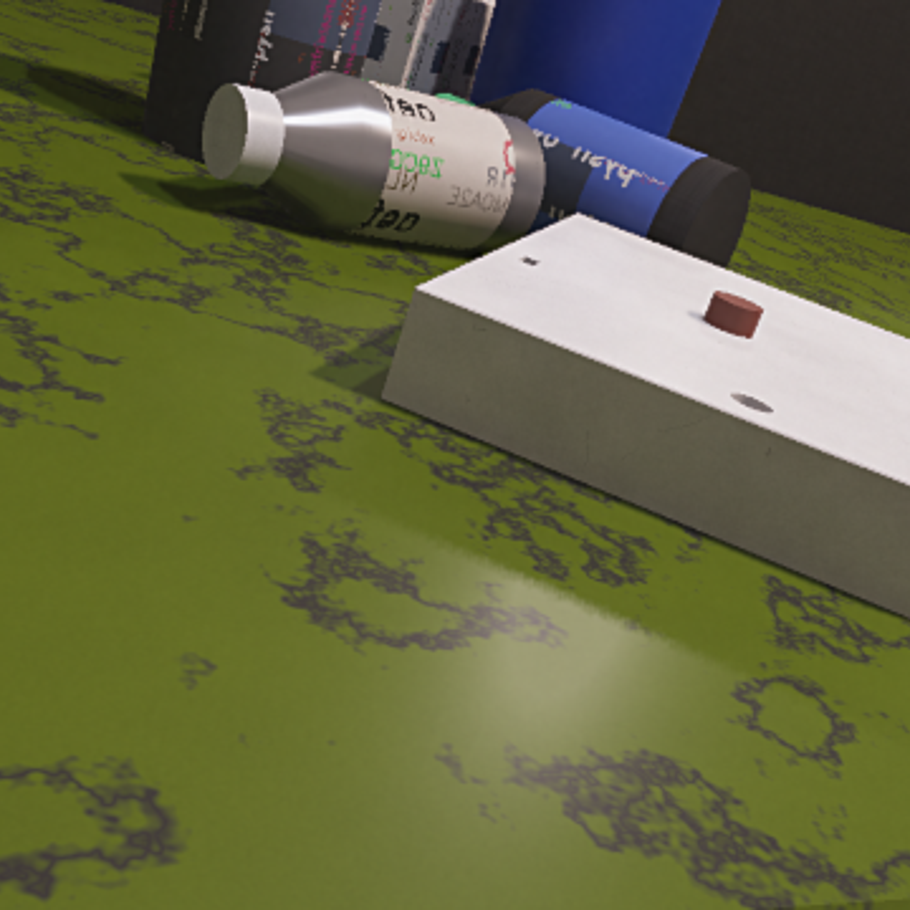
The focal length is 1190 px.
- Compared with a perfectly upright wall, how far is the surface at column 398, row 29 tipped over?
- Approximately 0°.
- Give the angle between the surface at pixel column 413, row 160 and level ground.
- Approximately 73°.
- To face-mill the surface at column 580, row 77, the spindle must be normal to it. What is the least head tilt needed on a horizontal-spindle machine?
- Approximately 2°.
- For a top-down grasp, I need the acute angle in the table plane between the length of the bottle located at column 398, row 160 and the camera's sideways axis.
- Approximately 36°.
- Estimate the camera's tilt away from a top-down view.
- Approximately 69°.
